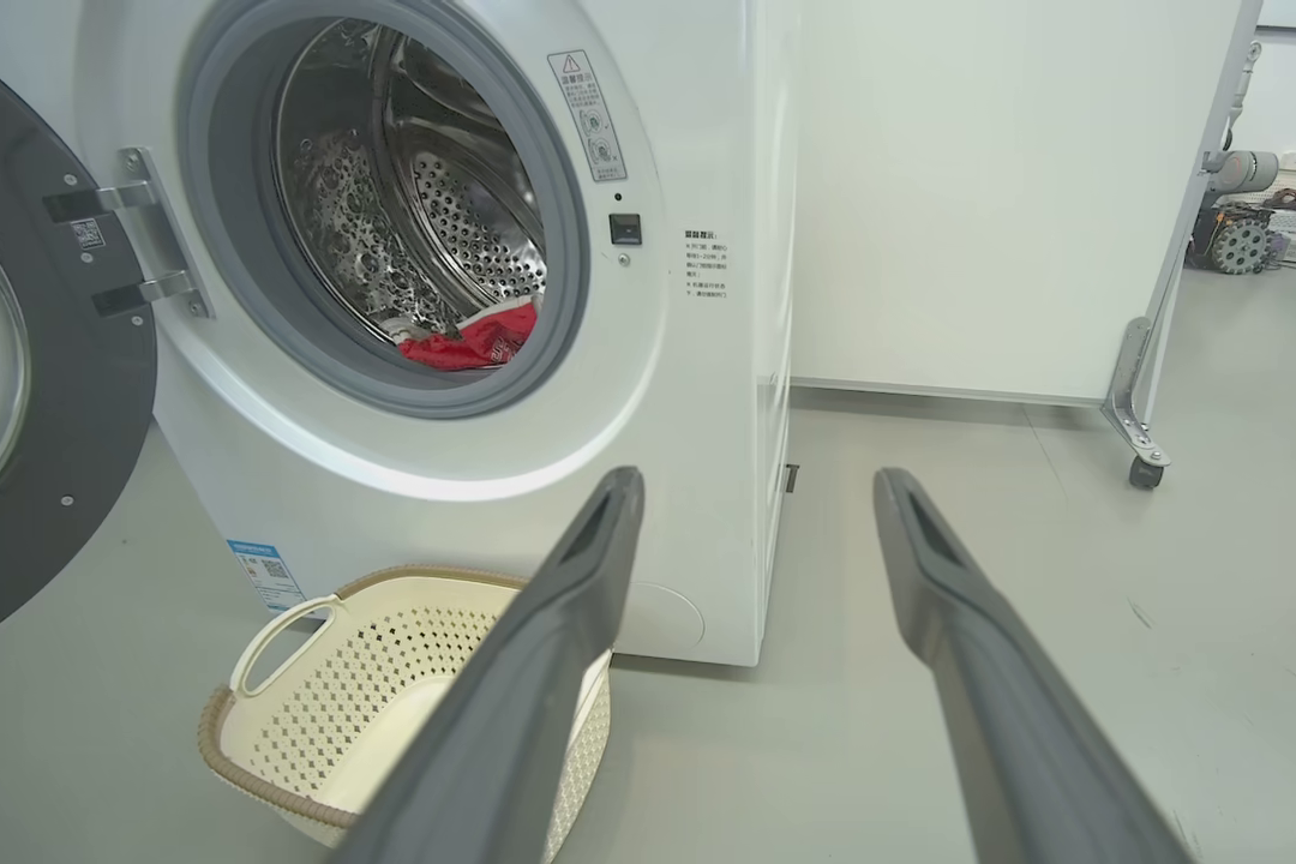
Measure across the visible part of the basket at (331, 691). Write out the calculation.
True span: about 23.3 cm
Edges: (256, 798), (419, 568)
Span in pixels = sqrt((419 - 256)^2 + (798 - 568)^2) = 282 px
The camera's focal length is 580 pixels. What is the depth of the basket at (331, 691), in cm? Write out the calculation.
Depth = focal length * true span / span in pixels = 580 * 23.3 / 282 = 47.9 cm
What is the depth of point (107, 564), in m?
0.79
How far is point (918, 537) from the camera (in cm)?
10.0
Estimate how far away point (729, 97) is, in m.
0.35
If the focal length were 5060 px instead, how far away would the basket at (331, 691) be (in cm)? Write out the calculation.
Depth = focal length * true span / span in pixels = 5060 * 23.3 / 282 = 418.1 cm
